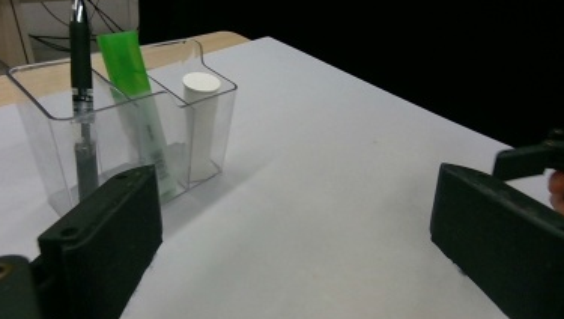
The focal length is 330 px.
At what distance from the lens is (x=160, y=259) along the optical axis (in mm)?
217

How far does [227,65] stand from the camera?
1.558 ft

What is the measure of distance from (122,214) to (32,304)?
0.089 ft

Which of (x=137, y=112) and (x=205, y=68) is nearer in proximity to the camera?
(x=137, y=112)

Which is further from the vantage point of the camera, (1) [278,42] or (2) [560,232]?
(1) [278,42]

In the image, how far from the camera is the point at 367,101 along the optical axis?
488 mm

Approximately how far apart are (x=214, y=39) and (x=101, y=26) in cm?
154.9

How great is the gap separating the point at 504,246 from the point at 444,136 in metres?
0.425

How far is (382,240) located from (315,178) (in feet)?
0.276

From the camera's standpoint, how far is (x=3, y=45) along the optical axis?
1476 mm

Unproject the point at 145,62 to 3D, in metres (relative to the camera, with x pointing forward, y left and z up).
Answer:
(0.238, 0.102, 0.072)

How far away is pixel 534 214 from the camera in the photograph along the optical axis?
0.224 ft

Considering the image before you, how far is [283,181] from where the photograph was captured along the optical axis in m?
0.308

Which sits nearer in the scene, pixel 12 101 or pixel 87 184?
pixel 87 184

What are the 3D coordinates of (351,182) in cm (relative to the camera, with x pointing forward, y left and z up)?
(33.0, -6.9, -2.3)

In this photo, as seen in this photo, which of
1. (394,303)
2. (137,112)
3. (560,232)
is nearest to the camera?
(560,232)

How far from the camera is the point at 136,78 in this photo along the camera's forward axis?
0.699 ft

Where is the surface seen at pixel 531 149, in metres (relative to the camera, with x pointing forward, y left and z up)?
(0.241, -0.181, 0.007)

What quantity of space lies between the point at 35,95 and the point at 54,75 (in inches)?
0.64

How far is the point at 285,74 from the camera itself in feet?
1.624

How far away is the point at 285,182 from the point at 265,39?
378 millimetres

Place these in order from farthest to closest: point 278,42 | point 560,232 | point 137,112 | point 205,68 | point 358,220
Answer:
point 278,42 > point 358,220 > point 205,68 > point 137,112 > point 560,232

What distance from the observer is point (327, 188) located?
1.032ft
